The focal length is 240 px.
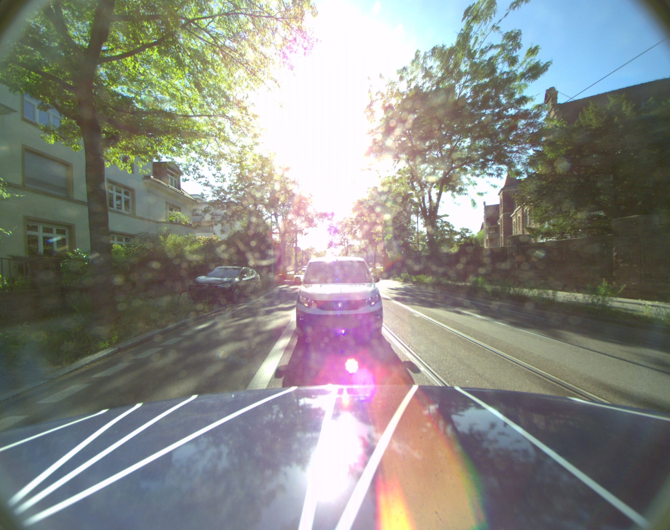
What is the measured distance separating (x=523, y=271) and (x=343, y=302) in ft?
41.0

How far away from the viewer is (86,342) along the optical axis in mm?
4704

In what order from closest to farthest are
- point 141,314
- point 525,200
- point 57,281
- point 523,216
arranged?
1. point 141,314
2. point 57,281
3. point 525,200
4. point 523,216

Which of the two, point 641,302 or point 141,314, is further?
point 641,302

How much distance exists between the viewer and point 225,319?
782 centimetres

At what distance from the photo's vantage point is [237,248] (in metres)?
26.8

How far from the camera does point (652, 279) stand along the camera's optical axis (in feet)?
24.5

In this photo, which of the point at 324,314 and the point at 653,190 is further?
the point at 653,190

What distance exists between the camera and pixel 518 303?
27.7 ft

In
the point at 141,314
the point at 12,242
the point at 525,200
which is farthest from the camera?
the point at 525,200

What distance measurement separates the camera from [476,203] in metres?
17.3

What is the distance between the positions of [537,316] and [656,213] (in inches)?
434

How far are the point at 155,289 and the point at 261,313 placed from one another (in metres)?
6.64

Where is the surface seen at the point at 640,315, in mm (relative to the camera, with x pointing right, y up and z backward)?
(7361, -1162, -5688)

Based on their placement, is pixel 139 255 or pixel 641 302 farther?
pixel 139 255

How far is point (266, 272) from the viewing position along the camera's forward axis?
3323 cm

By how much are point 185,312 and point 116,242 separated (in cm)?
1218

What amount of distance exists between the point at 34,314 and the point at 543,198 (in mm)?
23319

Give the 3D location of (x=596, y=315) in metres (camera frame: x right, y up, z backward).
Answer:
(6.91, -1.26, -6.24)

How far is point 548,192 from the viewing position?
1299cm

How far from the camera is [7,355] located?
4.00m

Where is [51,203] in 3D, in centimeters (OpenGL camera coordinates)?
(-1386, 311, -1145)

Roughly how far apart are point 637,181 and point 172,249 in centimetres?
2649
